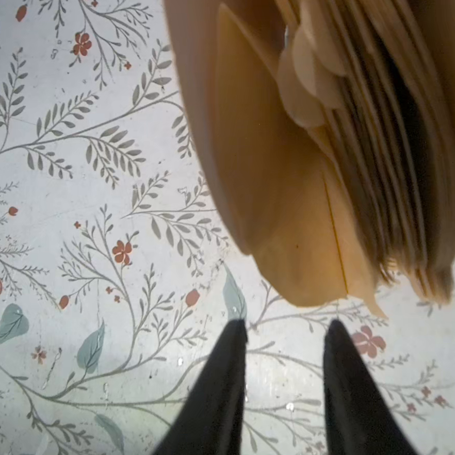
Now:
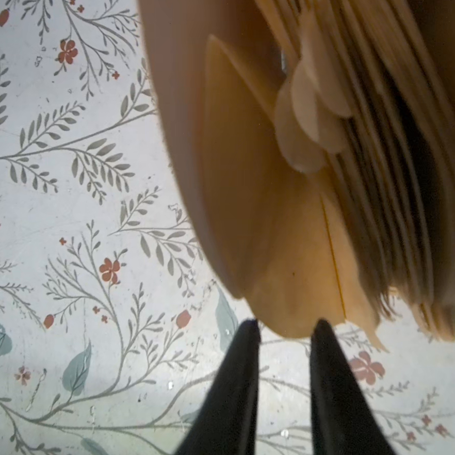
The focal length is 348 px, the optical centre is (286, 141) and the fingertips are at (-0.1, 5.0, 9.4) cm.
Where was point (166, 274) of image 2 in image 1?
[176, 254]
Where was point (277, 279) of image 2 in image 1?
[281, 247]
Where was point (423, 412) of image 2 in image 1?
[423, 384]
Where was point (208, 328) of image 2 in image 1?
[216, 306]
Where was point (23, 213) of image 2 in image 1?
[40, 198]
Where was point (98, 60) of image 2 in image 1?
[111, 51]
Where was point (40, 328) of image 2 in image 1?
[56, 309]
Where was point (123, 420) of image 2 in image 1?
[134, 396]
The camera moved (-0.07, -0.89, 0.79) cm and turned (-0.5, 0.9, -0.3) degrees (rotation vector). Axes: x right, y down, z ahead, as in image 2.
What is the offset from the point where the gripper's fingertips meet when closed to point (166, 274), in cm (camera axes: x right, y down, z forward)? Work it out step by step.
Match in image 1: (176, 254)
Lens distortion: small
With the camera's turn undone = (176, 254) rotated by (0.5, -0.9, 0.3) degrees = (170, 251)
Disparity in y = 251 - 274 = -23 px
Pixels from centre = 251 - 141 = 110 px
Depth = (focal length * move down - pixels from centre * move ahead) / disparity = (348 * (-0.89) - 110 * 0.79) / (-23) = (-309.72 - 86.9) / (-23) = -396.62 / (-23) = 17.2 cm
Right of the camera: about -5.9 cm
Down from the camera: about 6.2 cm
Offset = (right, down, depth) - fingertips = (-5.9, 6.2, 17.2) - (-0.1, 5.0, 9.4) = (-5.8, 1.2, 7.8) cm
Between the fingers? no
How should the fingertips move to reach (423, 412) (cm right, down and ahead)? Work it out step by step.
Match in image 1: (423, 384)
Lens distortion: small
With the camera's turn undone = (423, 384) rotated by (0.5, -0.9, 0.3) degrees = (415, 379)
Disparity in y = 379 - 412 = -33 px
Pixels from centre = 379 - 141 = 238 px
Depth = (focal length * move down - pixels from centre * move ahead) / disparity = (348 * (-0.89) - 238 * 0.79) / (-33) = (-309.72 - 188.02) / (-33) = -497.74 / (-33) = 15.1 cm
Right of the camera: about 6.0 cm
Down from the camera: about 11.1 cm
Offset = (right, down, depth) - fingertips = (6.0, 11.1, 15.1) - (-0.1, 5.0, 9.4) = (6.1, 6.1, 5.7) cm
Between the fingers? no
